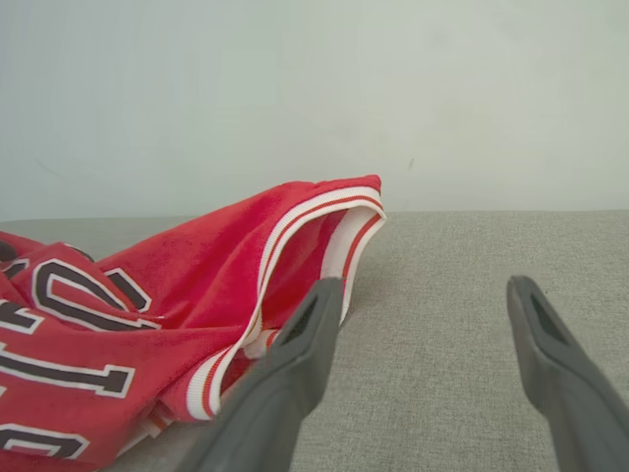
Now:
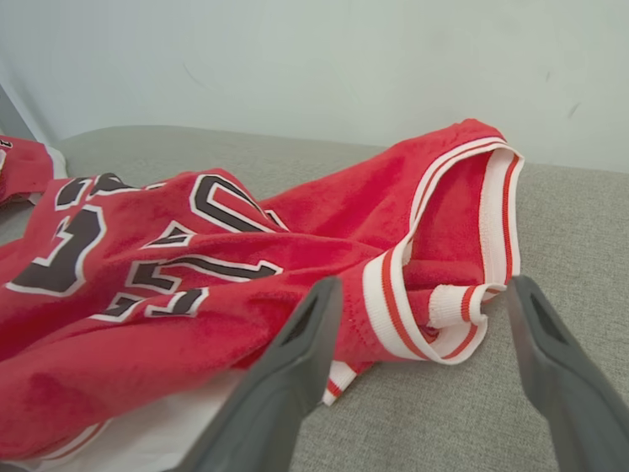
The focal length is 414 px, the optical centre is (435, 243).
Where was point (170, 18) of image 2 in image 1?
[20, 115]
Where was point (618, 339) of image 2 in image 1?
[402, 341]
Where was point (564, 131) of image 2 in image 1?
[408, 182]
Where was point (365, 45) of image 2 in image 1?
[219, 126]
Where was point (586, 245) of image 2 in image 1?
[393, 273]
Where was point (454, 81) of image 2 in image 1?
[306, 149]
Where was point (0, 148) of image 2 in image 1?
out of view
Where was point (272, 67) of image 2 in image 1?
[131, 153]
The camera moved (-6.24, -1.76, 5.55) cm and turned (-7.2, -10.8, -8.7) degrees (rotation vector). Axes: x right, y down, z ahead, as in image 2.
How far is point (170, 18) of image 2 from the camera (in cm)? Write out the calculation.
Match in image 1: (20, 115)
Lens distortion: too large to triangulate
Depth ≈ 55.7 cm
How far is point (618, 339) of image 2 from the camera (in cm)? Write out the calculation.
Match in image 1: (402, 341)
Lens distortion: small
With the camera's turn undone = (402, 341) rotated by (7.2, 10.8, 8.7) degrees = (470, 287)
Parallax in x = 470 - 618 = -148 px
Pixels from centre = 470 - 435 = 35 px
Depth = (focal length × move right - pixels from centre × move ahead) / parallax = (414 × (-6.24) - 35 × 5.55) / (-148) = (-2583.36 - 194.25) / (-148) = -2777.61 / (-148) = 18.8 cm
